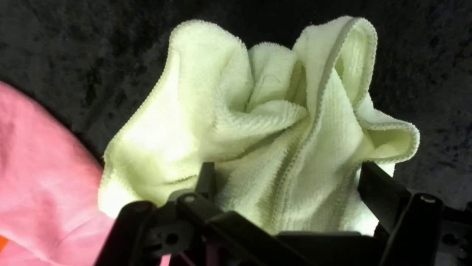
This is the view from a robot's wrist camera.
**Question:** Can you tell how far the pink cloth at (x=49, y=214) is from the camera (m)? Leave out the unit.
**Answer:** 0.188

